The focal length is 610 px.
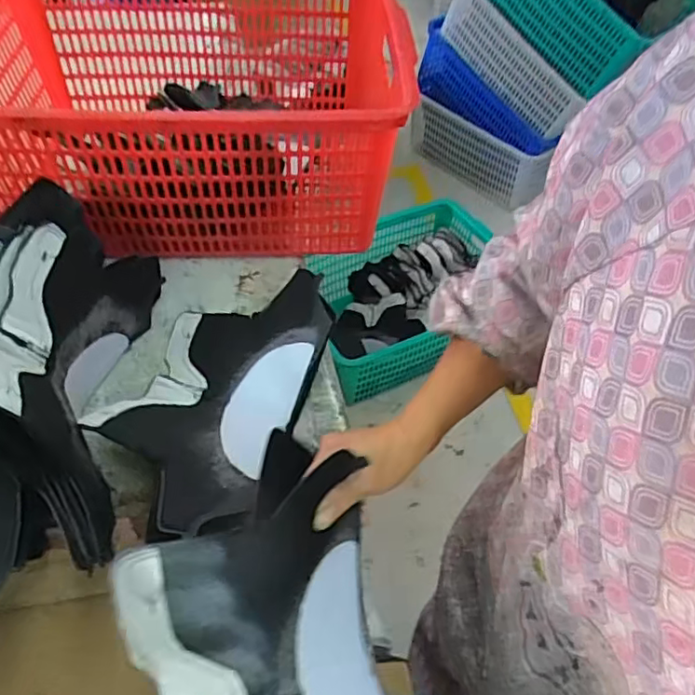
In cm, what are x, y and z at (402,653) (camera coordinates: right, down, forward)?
(10.7, 60.2, 120.0)

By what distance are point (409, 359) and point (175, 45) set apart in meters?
0.822

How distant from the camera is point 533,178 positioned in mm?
1873

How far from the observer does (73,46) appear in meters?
0.945

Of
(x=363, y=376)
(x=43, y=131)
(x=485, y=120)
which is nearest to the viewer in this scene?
(x=43, y=131)

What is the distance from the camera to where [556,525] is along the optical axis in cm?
31.4

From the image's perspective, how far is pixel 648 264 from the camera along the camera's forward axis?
0.243 meters

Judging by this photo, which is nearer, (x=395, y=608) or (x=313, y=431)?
(x=313, y=431)

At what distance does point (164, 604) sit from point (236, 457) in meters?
0.212

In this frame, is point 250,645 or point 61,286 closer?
point 250,645

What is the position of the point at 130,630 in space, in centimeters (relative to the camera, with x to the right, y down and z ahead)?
(-14.9, 19.5, 42.0)

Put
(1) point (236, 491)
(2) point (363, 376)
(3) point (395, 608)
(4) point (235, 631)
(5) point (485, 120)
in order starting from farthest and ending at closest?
(5) point (485, 120) > (2) point (363, 376) > (3) point (395, 608) > (1) point (236, 491) > (4) point (235, 631)

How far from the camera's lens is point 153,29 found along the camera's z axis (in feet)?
3.039

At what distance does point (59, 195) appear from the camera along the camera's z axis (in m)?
0.734

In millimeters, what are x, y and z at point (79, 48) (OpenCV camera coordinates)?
(-416, -464, 947)

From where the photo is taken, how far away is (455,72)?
1943 millimetres

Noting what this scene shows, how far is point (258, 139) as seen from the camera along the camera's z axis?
69.0 cm

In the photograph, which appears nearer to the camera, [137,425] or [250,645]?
[250,645]

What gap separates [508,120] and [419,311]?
0.736m

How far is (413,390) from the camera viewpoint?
5.135 ft

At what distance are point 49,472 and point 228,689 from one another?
0.815 ft

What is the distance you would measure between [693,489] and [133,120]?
619 millimetres

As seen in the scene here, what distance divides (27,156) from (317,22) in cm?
52.8
